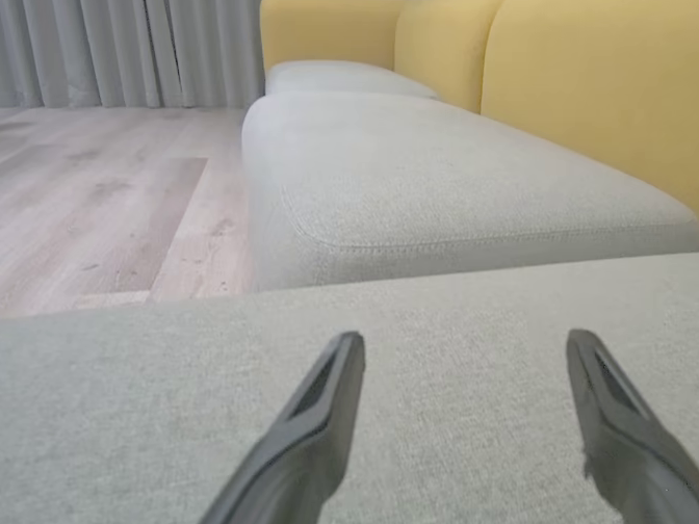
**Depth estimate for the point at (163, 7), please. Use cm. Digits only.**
327.1

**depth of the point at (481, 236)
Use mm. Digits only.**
530

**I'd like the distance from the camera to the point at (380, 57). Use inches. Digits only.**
102.6

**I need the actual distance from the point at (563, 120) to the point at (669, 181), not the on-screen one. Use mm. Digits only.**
369

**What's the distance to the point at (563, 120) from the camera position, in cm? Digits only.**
104.3

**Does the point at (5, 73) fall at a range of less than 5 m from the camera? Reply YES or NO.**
YES

